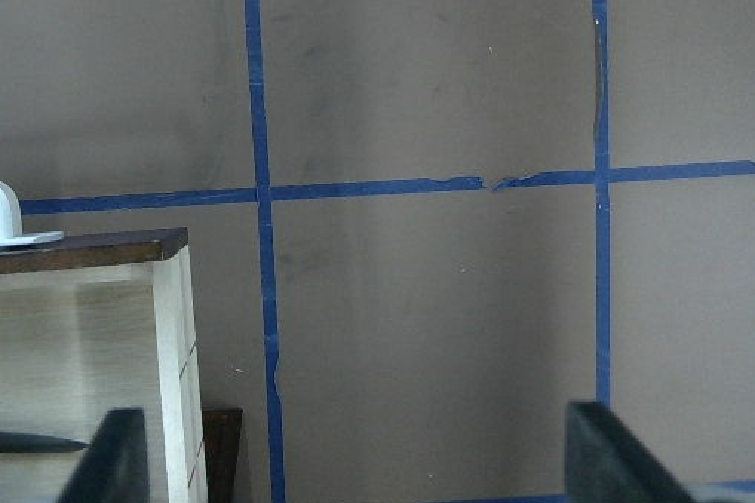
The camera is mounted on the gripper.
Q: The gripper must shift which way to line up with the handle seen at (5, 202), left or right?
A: left
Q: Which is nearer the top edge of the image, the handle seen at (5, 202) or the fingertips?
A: the handle seen at (5, 202)
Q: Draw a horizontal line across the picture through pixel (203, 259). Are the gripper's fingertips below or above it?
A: below
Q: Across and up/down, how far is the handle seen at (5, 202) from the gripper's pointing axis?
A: 15.4 centimeters to the left, 2.5 centimeters up
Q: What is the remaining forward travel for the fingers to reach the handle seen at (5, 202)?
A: 17.3 centimeters
